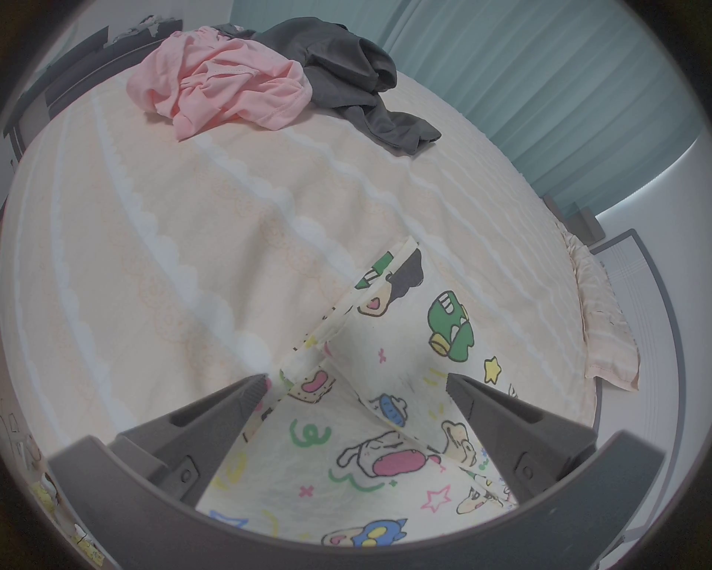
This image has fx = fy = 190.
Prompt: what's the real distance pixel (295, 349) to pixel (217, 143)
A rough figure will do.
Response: Approx. 18 centimeters.

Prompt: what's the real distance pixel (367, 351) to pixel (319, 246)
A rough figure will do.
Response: Approx. 7 centimeters.

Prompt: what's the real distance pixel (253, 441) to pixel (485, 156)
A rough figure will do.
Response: Approx. 72 centimeters.

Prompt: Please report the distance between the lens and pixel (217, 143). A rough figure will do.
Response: Approx. 12 centimeters.

